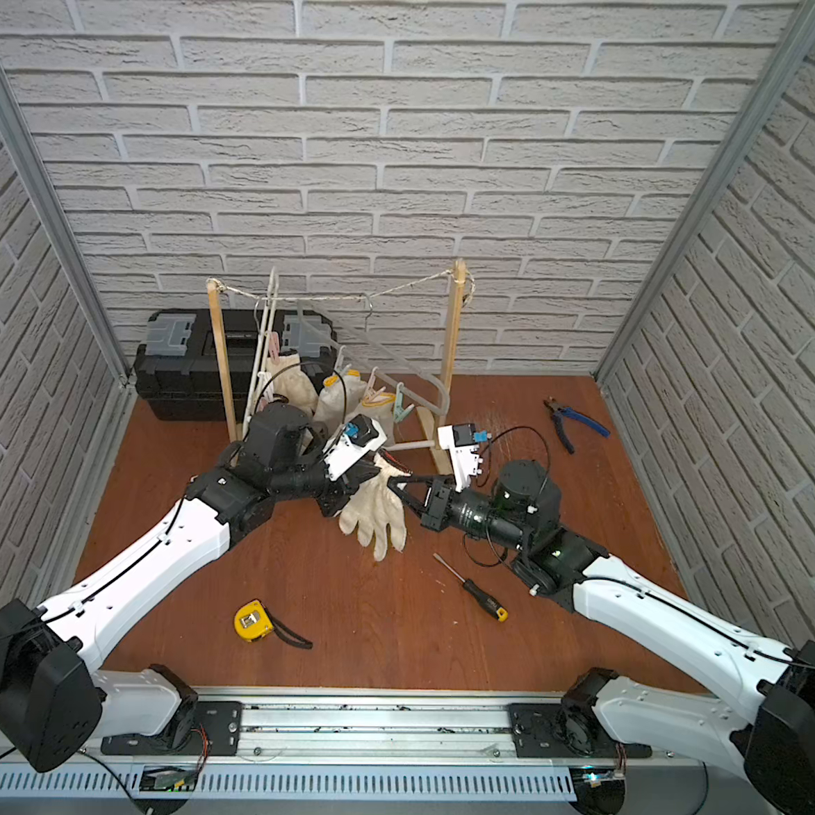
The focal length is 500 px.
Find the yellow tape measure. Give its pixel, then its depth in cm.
(253, 620), 83.2 cm
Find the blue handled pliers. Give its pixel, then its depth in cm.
(559, 413), 114.7 cm
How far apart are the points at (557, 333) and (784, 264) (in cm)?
45.2
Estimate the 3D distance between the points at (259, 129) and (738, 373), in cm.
90.3
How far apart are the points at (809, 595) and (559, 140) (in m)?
0.796
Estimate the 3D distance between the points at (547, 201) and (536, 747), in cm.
91.7
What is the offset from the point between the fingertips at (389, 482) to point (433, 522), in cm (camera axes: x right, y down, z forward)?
4.9, 4.3, -8.3
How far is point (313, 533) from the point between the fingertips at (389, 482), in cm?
28.3
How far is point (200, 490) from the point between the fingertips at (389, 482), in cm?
29.2
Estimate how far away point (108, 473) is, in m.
1.049
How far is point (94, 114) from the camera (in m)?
0.829
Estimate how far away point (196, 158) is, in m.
0.885
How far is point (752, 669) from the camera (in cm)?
43.6
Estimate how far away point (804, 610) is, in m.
0.726
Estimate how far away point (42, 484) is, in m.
0.946
